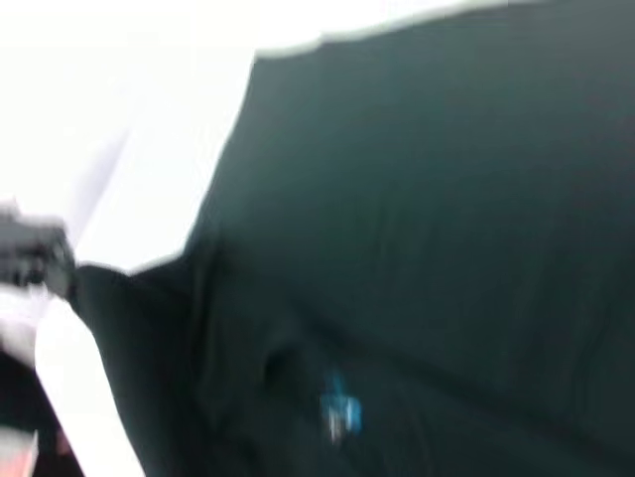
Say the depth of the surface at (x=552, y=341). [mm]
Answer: ~297 millimeters.
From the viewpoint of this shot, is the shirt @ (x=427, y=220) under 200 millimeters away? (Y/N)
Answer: N.
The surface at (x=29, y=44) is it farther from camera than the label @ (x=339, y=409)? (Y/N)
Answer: Y.
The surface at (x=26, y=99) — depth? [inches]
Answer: ~29.7 inches.
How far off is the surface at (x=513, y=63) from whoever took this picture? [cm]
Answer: ~37.4 centimeters.
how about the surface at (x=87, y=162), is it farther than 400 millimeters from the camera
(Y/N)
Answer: Y.
